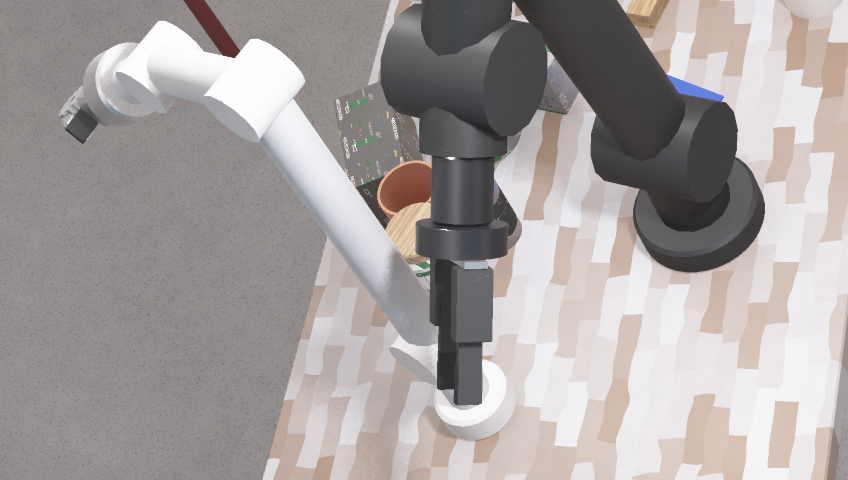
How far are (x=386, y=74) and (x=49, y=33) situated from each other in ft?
7.366

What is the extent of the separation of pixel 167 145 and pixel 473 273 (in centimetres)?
194.7

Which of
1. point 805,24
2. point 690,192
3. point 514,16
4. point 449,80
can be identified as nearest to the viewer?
point 449,80

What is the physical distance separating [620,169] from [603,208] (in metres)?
0.173

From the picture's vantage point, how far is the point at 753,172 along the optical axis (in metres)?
2.287

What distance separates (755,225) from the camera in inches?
87.75

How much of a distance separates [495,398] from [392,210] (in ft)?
0.849

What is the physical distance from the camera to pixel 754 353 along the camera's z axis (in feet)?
7.111

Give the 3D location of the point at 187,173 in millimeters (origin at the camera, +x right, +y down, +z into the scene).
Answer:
(-383, -108, 3741)

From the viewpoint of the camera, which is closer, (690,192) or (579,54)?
(579,54)

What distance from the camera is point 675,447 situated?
2.142m

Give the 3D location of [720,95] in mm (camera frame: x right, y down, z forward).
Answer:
(302, -147, 2354)

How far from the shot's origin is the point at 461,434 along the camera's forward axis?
2.226m

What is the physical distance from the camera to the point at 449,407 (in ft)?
7.289

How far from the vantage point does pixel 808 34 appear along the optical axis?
2.359 m

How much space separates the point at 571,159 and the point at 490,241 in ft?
1.574

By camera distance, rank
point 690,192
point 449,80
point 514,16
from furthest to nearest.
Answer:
1. point 514,16
2. point 690,192
3. point 449,80

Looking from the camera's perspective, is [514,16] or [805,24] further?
[514,16]

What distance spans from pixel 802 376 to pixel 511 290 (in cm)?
32.9

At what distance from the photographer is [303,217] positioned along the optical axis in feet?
11.783

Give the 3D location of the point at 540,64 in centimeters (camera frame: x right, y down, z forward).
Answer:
(9.7, -14.6, 192.8)

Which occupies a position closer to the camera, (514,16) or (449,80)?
(449,80)

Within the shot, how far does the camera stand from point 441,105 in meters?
1.901
